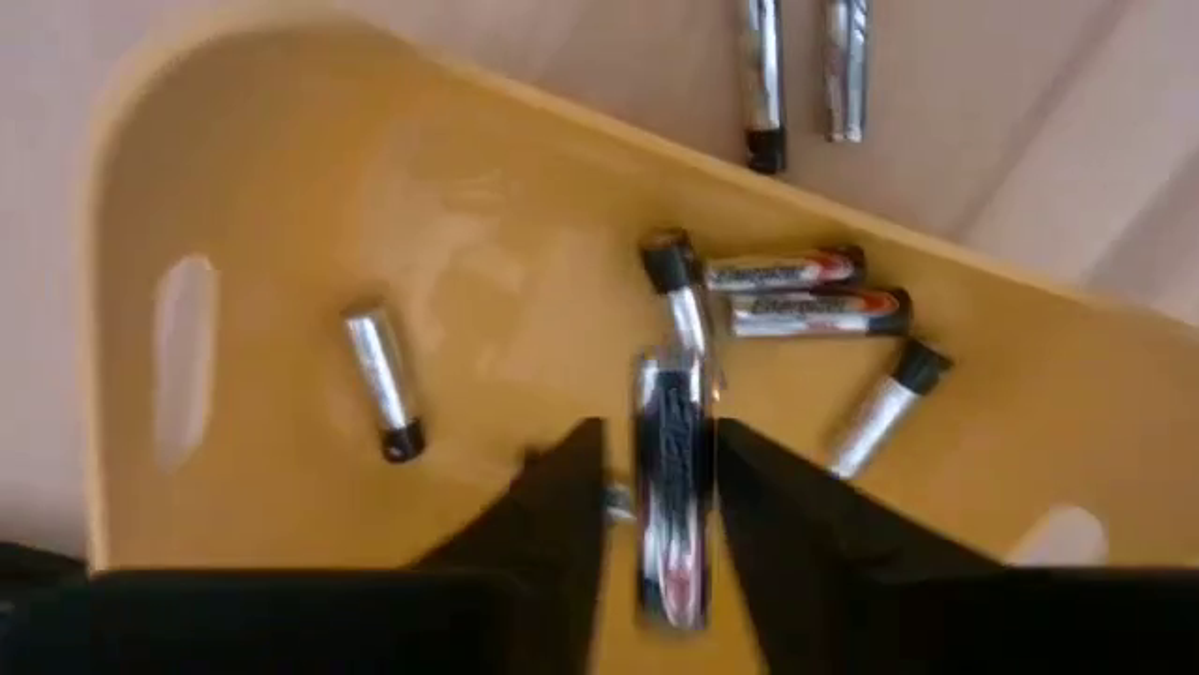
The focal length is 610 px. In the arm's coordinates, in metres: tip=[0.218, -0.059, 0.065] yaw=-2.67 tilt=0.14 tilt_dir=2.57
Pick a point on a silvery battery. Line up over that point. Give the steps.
Silvery battery: pixel (669, 469)
Where the gripper would land: (660, 449)
Gap right in the picture ≈ 0.000 m
Gap up in the picture ≈ 0.002 m
Picture right, in the arm's axes = (cos(yaw), sin(yaw)) = (cos(-2.67), sin(-2.67)) = (-0.891, -0.454)
Picture up, in the arm's axes = (-sin(yaw), cos(yaw)) = (0.454, -0.891)
Move = gap right × picture right + gap up × picture up = 0.000 × (-0.891, -0.454) + 0.002 × (0.454, -0.891) = (0.001, -0.002) m
Goal = tip + move = (0.218, -0.059) + (0.001, -0.002) = (0.219, -0.061) m
Distance to move = √(0.001² + (-0.002)²) = 0.002 m
Lined up already (within 0.02 m)? 0.002 < 0.02, so yes
